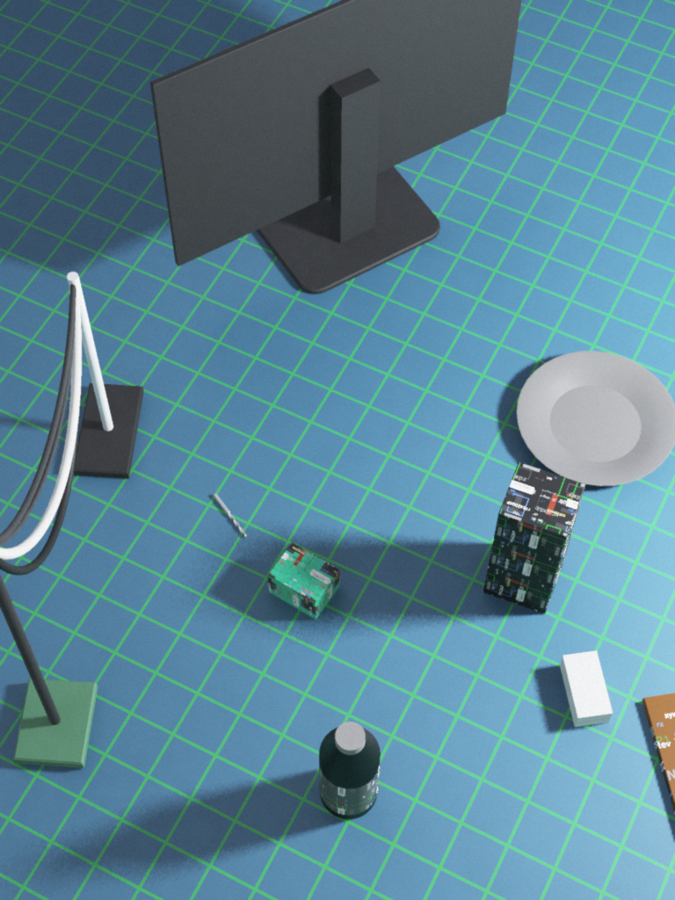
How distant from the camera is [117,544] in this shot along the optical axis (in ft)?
5.849

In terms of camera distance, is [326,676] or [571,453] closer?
[326,676]

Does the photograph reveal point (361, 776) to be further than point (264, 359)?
No

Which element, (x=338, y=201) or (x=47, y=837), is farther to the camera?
(x=338, y=201)

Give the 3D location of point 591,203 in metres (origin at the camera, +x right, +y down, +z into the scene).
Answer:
(0.351, -0.341, 2.066)

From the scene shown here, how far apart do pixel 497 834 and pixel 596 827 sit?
4.20 inches

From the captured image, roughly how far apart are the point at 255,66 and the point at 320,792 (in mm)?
814

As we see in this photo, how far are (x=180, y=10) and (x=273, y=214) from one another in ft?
1.694

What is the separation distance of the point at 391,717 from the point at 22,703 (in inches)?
16.33

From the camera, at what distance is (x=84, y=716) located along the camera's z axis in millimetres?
1653

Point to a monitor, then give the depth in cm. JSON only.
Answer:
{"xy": [328, 130], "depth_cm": 186.0}

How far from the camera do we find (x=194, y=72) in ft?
5.427

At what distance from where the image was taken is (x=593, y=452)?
6.065 feet

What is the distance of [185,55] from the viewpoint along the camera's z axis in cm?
221.3

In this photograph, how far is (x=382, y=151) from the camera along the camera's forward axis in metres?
1.956

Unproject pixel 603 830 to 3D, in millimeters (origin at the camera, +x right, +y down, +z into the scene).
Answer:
(286, 408, 1603)

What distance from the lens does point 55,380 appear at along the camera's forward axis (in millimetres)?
1907

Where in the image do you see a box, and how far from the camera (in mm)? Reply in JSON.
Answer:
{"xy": [303, 580], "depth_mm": 1709}

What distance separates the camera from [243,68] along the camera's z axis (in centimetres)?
169.2
